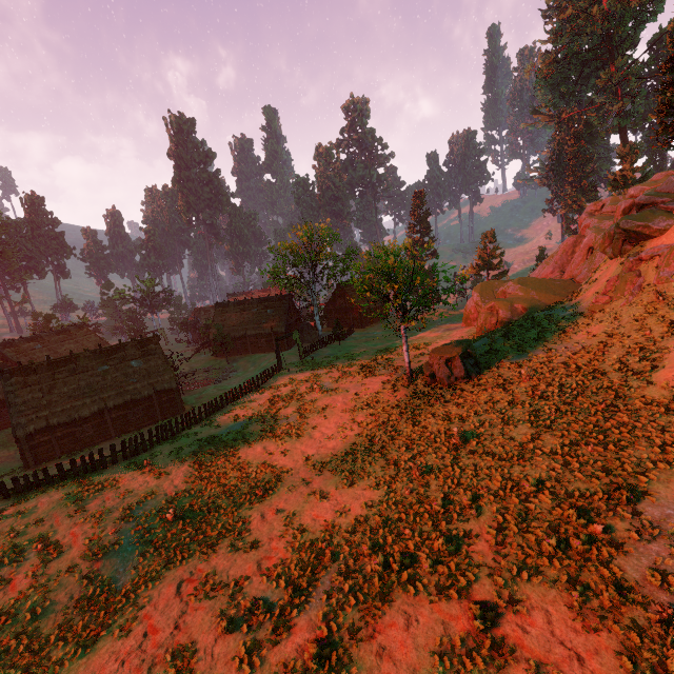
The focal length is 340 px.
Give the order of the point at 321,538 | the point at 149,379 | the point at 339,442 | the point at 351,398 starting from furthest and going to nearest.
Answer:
the point at 149,379 > the point at 351,398 > the point at 339,442 > the point at 321,538

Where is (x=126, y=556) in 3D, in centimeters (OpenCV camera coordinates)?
(-896, 936, 1437)

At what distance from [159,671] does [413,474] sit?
10954 millimetres

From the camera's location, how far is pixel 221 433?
80.5 feet

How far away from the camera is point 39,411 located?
91.9 feet

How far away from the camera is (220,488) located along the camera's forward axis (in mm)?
18578

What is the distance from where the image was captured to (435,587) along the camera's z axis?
10.2 m

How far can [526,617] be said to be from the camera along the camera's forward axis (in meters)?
8.88

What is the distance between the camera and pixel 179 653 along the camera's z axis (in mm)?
10195

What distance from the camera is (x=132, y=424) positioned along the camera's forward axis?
105 feet

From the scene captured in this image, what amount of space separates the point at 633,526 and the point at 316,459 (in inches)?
545

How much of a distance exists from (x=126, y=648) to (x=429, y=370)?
19.9 m

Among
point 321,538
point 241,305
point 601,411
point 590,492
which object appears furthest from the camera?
point 241,305

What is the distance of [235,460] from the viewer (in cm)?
2106

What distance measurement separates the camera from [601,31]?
51.8 metres

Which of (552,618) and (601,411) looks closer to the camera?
(552,618)

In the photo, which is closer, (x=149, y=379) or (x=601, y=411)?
(x=601, y=411)

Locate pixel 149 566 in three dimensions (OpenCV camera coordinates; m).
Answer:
(-7.81, 9.51, 13.99)

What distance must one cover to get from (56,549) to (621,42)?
10521cm

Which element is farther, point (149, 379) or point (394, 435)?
point (149, 379)

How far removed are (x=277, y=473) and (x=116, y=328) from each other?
69.1 metres

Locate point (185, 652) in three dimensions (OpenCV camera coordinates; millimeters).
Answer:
(-4561, 9520, 10172)

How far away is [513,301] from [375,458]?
2335cm
